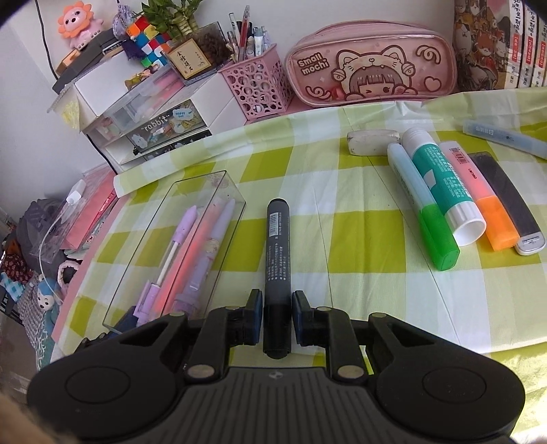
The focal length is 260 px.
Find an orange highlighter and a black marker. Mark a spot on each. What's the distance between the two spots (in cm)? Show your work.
Orange highlighter: at (482, 202), depth: about 13.7 cm
Black marker: at (278, 239), depth: about 18.6 cm
Gap in the image plane: about 14.9 cm
Depth gap = 18.6 - 13.7 = 4.9 cm
Total distance = sqrt(gap in the image plane^2 + depth gap^2) = sqrt(14.9^2 + 4.9^2) = 15.7 cm
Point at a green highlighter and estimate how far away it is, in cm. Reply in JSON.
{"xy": [424, 205], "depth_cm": 15.1}
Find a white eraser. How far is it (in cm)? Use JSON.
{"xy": [373, 142], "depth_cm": 21.4}
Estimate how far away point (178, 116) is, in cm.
29.1
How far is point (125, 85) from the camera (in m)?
0.29
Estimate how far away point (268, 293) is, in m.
0.14
